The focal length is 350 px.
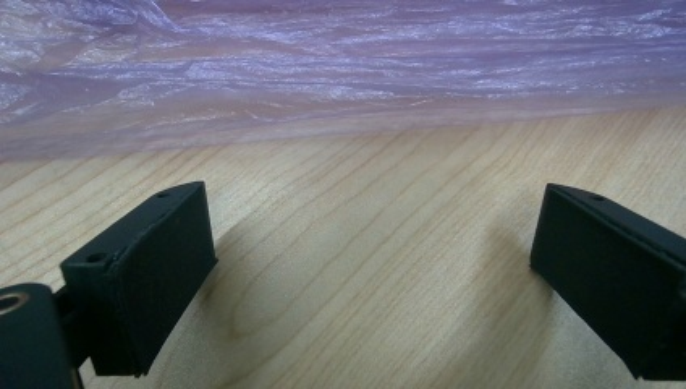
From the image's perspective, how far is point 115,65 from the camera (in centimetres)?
13.0

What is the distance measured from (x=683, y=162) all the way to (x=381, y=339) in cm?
11.3

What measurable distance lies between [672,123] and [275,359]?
0.486 feet

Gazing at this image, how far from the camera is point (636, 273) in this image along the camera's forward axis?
0.063 meters

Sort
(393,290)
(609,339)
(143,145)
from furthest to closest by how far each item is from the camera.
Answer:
(143,145) > (393,290) > (609,339)

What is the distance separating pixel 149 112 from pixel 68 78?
0.037 meters

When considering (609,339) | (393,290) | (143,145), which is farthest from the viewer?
(143,145)

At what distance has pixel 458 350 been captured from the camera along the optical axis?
3.49 inches

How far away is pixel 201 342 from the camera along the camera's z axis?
0.089 m

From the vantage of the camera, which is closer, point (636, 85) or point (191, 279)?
point (191, 279)

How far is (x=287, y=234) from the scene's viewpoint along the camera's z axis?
102 millimetres

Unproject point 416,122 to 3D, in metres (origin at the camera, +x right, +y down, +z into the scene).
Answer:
(0.025, -0.024, 0.119)

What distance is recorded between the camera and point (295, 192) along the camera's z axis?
0.108m

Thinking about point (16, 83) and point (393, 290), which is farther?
point (16, 83)

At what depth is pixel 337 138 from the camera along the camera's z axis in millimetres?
116

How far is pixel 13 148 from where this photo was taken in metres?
0.114

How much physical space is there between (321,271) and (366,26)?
9.8 centimetres

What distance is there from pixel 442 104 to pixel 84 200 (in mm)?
119

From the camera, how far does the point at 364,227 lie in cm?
10.3

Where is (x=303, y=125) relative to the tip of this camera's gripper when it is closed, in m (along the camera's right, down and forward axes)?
(-0.023, -0.031, 0.005)

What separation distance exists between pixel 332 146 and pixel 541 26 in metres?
0.100

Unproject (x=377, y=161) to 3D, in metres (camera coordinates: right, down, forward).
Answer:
(0.011, -0.011, 0.113)

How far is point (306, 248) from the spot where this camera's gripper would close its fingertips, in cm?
2.5

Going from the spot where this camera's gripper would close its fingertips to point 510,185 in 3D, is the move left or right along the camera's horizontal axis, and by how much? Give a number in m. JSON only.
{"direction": "right", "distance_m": 0.043}

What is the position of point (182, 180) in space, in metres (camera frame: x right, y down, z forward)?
(-0.050, -0.004, 0.109)

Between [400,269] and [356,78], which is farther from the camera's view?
[356,78]

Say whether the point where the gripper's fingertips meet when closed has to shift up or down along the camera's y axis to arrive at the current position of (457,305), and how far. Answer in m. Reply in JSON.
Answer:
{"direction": "down", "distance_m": 0.022}
